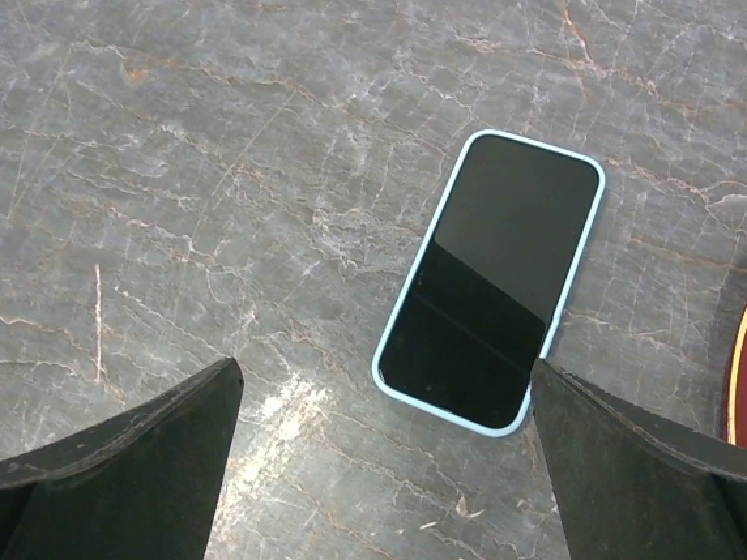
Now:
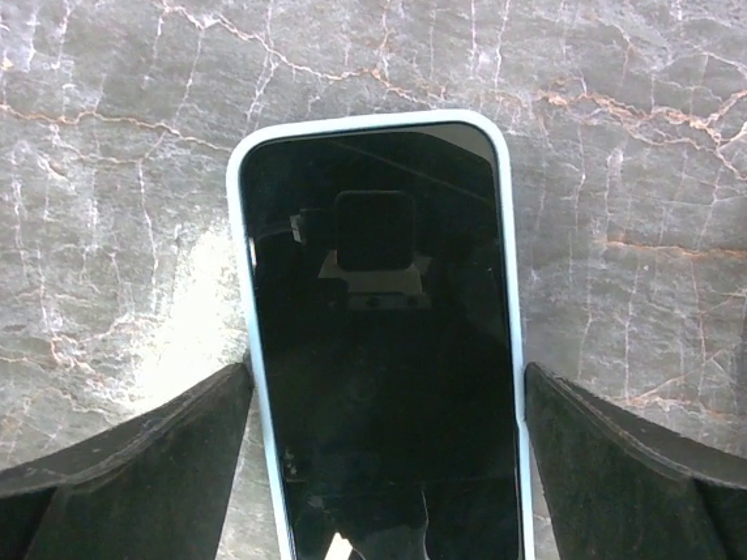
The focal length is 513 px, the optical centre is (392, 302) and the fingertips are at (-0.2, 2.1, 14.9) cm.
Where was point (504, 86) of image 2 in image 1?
[585, 151]
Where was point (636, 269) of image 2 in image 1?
[647, 257]
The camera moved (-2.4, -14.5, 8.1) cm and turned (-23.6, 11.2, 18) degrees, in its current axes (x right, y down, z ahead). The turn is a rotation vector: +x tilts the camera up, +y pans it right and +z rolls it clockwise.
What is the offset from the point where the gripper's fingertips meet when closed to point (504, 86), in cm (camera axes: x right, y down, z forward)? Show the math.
In image 1: (585, 151)
Lens distortion: small
Corrected for the turn = (585, 151) rotated by (23.6, -11.2, -18) degrees = (408, -163)
Shift in y = -163 - 86 = -249 px
Pixels from centre = -163 - 302 = -465 px
Depth = (focal length × move down - pixels from centre × move ahead) / shift = (513 × (-14.5) - (-465) × 8.1) / (-249) = (-7438.5 - (-3766.5)) / (-249) = -3672 / (-249) = 14.7 cm
Right of the camera = (x - centre x) × depth / focal length = (504 - 392) × 14.7 / 513 = 3.2 cm
Down from the camera = (y - centre y) × depth / focal length = (86 - 302) × 14.7 / 513 = -6.2 cm
From the fingertips = (right, down, depth) - fingertips = (3.2, -6.2, 14.7) - (-0.2, 2.1, 14.9) = (3.4, -8.3, -0.2) cm
Between the fingers? no
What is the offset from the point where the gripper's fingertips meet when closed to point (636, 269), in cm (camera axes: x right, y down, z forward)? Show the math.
In image 1: (647, 257)
Lens distortion: small
Corrected for the turn = (647, 257) rotated by (23.6, -11.2, -18) degrees = (499, -35)
Shift in y = -35 - 269 = -304 px
Pixels from centre = -35 - 302 = -337 px
Depth = (focal length × move down - pixels from centre × move ahead) / shift = (513 × (-14.5) - (-337) × 8.1) / (-304) = (-7438.5 - (-2729.7)) / (-304) = -4708.8 / (-304) = 15.5 cm
Right of the camera = (x - centre x) × depth / focal length = (636 - 392) × 15.5 / 513 = 7.4 cm
Down from the camera = (y - centre y) × depth / focal length = (269 - 302) × 15.5 / 513 = -1.0 cm
From the fingertips = (right, down, depth) - fingertips = (7.4, -1.0, 15.5) - (-0.2, 2.1, 14.9) = (7.6, -3.1, 0.6) cm
Between the fingers? no
